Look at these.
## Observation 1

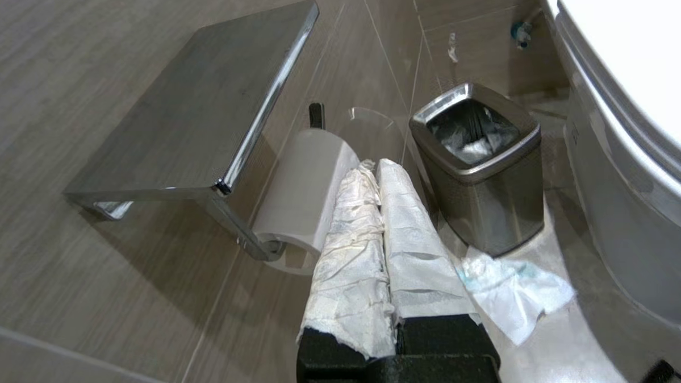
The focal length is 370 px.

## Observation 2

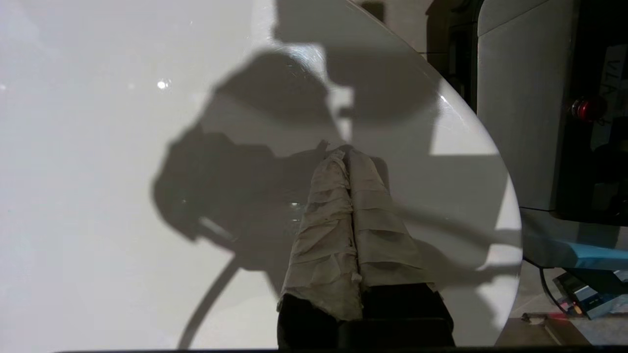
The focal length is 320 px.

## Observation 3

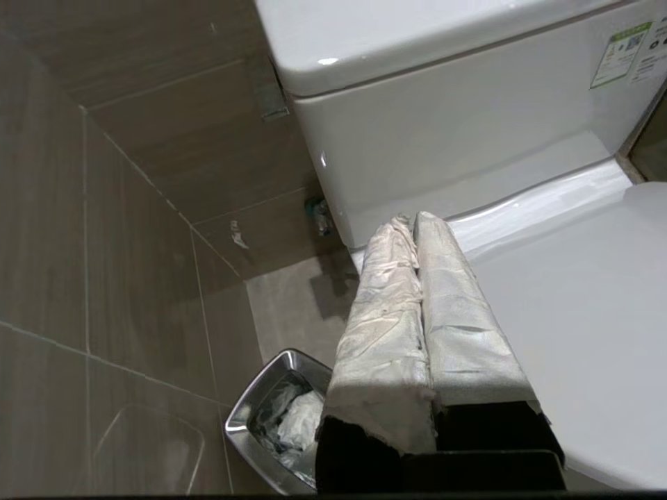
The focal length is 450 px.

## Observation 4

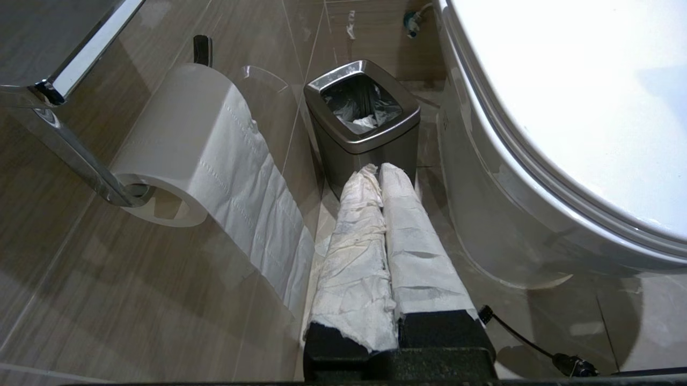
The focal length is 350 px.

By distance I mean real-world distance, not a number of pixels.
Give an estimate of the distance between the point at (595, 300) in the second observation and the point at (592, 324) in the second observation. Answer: Roughly 112 millimetres
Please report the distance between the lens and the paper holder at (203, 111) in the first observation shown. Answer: Roughly 205 millimetres
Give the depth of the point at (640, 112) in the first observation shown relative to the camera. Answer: Roughly 386 millimetres
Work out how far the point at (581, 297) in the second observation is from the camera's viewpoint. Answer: Roughly 707 millimetres
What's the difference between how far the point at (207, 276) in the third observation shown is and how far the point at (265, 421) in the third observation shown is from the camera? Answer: Roughly 116 millimetres
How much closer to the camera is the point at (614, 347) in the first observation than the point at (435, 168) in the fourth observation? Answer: 325 millimetres
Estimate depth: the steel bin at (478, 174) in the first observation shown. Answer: Roughly 648 millimetres
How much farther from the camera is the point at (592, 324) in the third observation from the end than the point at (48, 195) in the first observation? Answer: 574 millimetres
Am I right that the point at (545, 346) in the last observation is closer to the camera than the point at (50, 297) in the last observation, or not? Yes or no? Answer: No
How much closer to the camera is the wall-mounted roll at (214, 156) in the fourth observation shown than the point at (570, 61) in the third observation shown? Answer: 169 millimetres
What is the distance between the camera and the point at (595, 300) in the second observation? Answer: Roughly 703 millimetres
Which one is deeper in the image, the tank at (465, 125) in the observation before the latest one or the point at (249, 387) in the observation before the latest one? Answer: The point at (249, 387) in the observation before the latest one
